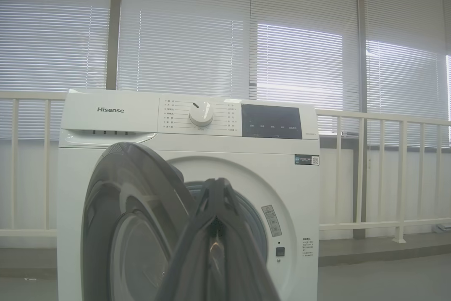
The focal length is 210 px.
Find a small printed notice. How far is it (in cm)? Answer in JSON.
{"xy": [307, 242], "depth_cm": 47.6}
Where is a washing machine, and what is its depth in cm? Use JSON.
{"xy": [245, 141], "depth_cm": 45.9}
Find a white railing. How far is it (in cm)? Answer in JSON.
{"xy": [16, 96], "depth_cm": 101.6}
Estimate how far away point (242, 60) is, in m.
1.247
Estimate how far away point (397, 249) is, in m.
1.247
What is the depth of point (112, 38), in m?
1.151
